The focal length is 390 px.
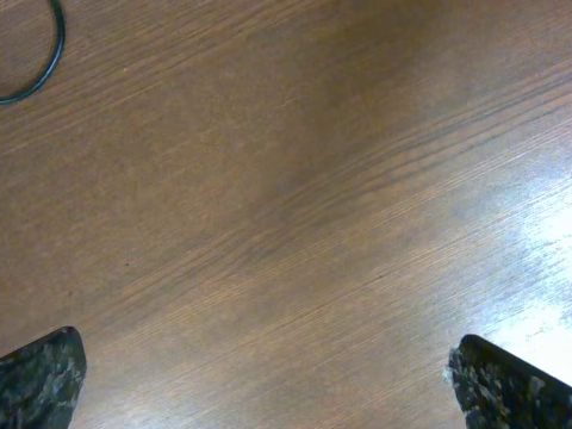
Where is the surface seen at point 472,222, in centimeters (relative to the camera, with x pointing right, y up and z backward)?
(16.4, -0.7, -34.2)

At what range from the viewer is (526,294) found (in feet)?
1.152

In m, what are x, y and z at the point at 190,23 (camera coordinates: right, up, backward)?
(-0.078, 0.156, -0.313)

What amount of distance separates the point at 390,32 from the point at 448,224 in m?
0.171

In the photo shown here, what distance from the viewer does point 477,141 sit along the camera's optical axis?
0.336 metres

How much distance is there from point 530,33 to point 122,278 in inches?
15.99

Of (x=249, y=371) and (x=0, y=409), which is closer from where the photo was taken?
(x=0, y=409)

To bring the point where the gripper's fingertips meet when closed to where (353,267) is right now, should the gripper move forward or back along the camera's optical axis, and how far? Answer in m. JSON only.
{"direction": "forward", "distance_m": 0.243}

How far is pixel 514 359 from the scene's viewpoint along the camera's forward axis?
7.9 cm

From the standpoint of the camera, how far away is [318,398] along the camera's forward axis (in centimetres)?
34.7

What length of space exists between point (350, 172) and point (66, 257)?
9.92 inches

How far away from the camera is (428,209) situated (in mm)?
338

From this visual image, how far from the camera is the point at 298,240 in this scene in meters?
0.333

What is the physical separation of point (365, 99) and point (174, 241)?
201 mm

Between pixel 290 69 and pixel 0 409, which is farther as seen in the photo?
pixel 290 69

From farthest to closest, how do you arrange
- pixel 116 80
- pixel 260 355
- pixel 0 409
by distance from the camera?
pixel 260 355, pixel 116 80, pixel 0 409

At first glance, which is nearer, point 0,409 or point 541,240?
point 0,409

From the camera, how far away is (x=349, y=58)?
1.062ft

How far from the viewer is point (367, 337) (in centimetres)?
34.5

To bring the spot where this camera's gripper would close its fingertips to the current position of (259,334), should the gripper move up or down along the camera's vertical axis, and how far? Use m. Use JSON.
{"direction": "down", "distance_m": 0.071}

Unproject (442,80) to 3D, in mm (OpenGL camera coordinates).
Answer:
(133, 114, -330)

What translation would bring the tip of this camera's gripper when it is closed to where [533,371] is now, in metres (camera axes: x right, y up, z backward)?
(0.050, 0.004, 0.022)

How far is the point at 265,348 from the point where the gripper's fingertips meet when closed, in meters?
0.259

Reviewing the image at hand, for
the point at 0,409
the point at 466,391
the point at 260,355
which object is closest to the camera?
the point at 0,409

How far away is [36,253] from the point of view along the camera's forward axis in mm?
319

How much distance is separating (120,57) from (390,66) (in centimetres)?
22.3

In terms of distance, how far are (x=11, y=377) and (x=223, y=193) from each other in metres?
0.263
